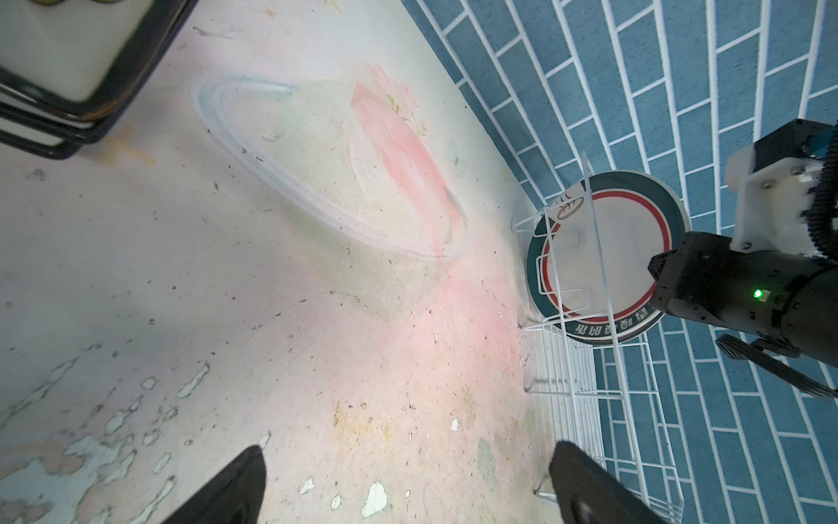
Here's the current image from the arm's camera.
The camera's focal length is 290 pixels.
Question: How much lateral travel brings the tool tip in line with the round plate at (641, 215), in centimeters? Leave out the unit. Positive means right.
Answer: 25.9

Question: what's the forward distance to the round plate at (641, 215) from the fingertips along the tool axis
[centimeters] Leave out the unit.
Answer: 25.9

